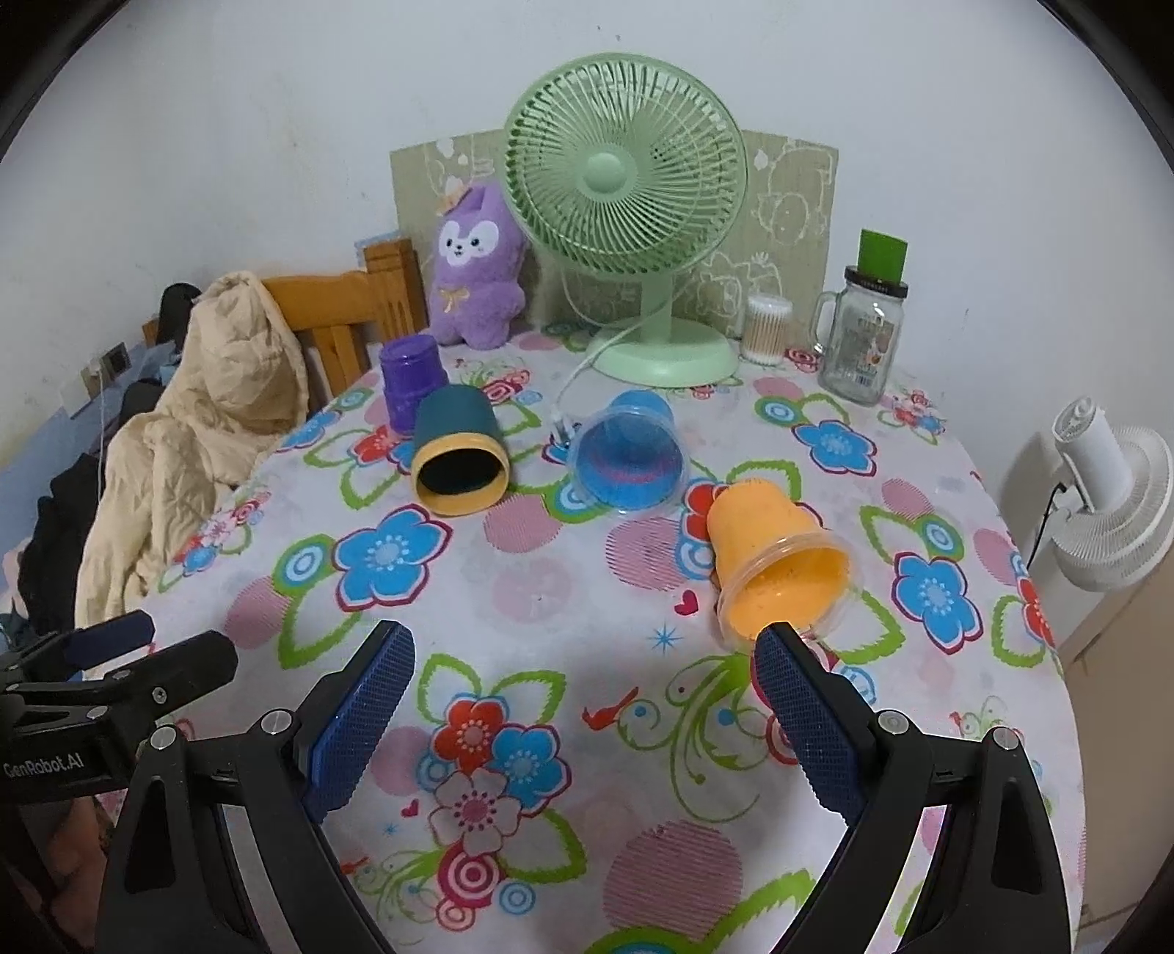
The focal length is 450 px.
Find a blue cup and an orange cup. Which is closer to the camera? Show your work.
Blue cup: at (629, 461), depth ≈ 32.5 cm
Orange cup: at (780, 541), depth ≈ 18.7 cm
Depths: 18.7 < 32.5
Answer: orange cup
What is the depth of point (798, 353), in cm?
51.6
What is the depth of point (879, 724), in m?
0.065
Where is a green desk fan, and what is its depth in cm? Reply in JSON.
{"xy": [625, 157], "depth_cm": 27.1}
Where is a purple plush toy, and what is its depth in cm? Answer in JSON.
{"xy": [475, 296], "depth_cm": 49.4}
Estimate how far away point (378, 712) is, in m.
0.088
